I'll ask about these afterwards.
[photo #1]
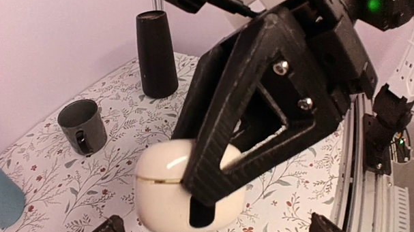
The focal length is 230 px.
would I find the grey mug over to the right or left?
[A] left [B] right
A
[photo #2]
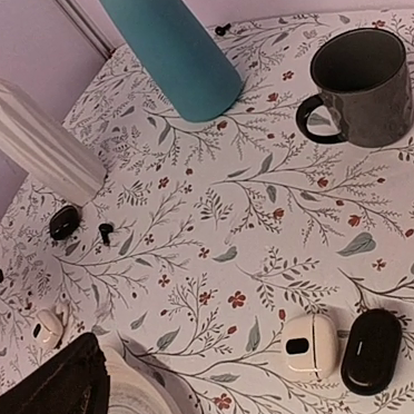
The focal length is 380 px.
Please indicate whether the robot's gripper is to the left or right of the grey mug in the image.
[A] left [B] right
A
